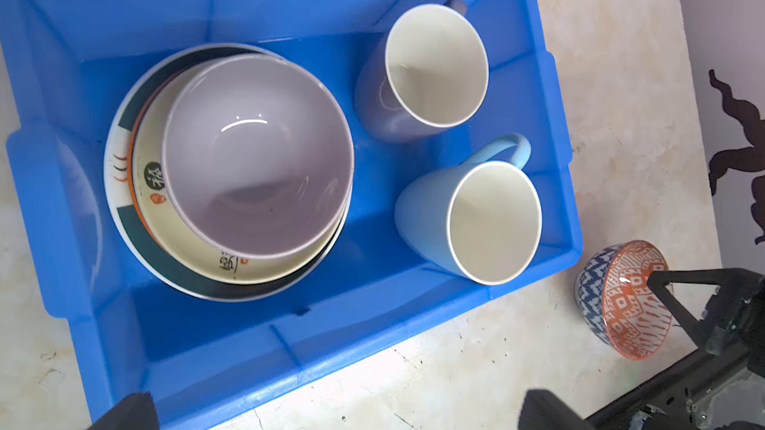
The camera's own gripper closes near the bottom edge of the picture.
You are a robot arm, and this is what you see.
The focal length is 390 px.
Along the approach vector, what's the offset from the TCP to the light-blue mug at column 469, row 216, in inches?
About 8.8 inches
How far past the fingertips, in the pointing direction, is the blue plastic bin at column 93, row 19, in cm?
About 19.6 centimetres
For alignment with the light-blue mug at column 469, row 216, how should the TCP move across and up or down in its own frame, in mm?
118 millimetres right, 71 millimetres down
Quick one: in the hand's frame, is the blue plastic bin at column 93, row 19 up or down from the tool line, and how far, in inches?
2.9 inches up
